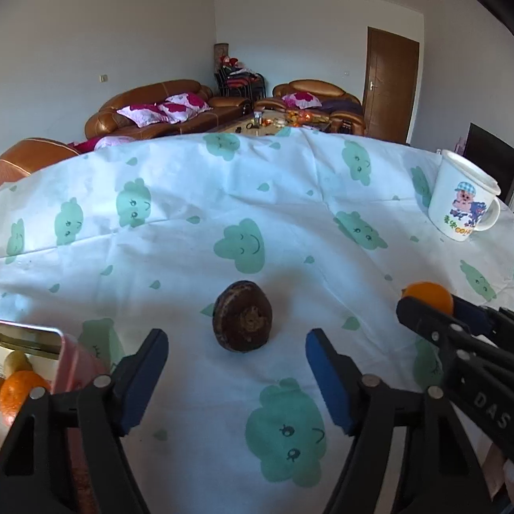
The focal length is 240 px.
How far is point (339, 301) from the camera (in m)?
0.168
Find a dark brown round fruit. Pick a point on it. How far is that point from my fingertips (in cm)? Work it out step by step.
Where the fingertips would meet: at (235, 333), depth ≈ 13.1 cm
Dark brown round fruit: at (241, 320), depth ≈ 13.7 cm
Forward = object depth − fingertip depth = 13.7 − 13.1 = 0.6 cm
Right of the fingertips ≈ 0.3 cm
Down from the fingertips ≈ -0.6 cm
Total distance = √(forward² + right² + down²) = √(0.6² + 0.3² + (-0.6)²) = 0.9 cm
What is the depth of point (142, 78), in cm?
210.5
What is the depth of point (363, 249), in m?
0.204
